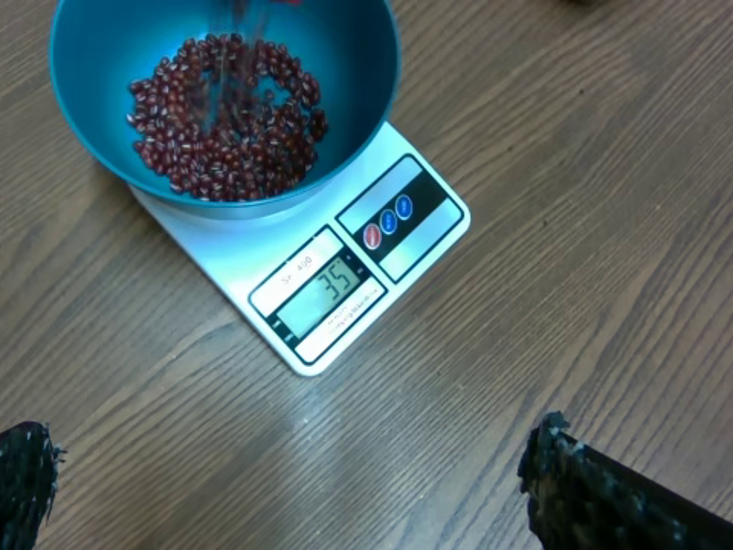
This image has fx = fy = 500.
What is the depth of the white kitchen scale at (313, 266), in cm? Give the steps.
True span ≈ 15.1 cm
Edge pixels: (220, 288), (395, 128)
Apparent span = √((395 − 220)² + (288 − 128)²) = 237 px
Depth = focal length × true span / apparent span = 500 × 15.1 / 237 = 31.9 cm
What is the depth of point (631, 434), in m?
0.306
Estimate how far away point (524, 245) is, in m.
0.332
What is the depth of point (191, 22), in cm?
30.1
